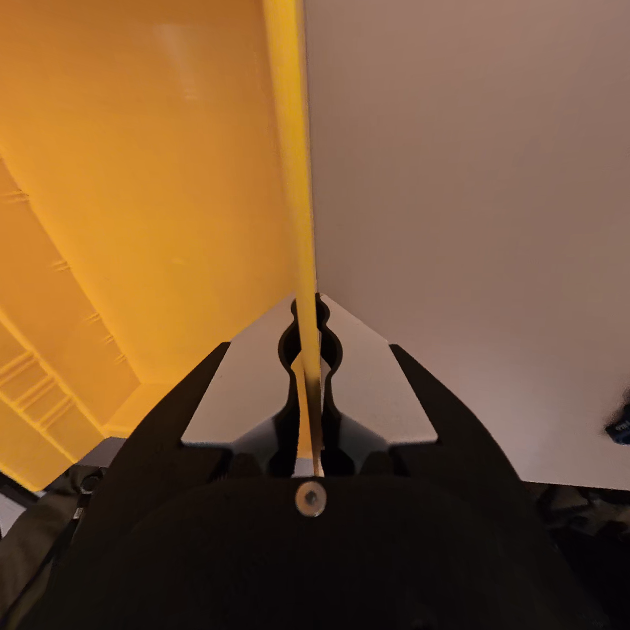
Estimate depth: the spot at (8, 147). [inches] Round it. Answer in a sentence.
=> The estimated depth of the spot at (8, 147) from the camera is 6 in.
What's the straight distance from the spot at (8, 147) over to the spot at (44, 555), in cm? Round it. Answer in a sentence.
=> Measured in 3D, the distance from the spot at (8, 147) to the spot at (44, 555) is 61 cm.
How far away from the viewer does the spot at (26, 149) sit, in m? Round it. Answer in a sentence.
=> The camera sees the spot at (26, 149) at a depth of 0.15 m.
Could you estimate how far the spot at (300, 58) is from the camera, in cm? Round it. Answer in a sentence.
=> Relative to the camera, the spot at (300, 58) sits at a depth of 6 cm.
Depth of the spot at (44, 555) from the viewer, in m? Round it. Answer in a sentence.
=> Seen from the camera, the spot at (44, 555) lies at a depth of 0.42 m.
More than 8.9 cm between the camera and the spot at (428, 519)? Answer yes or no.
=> No.
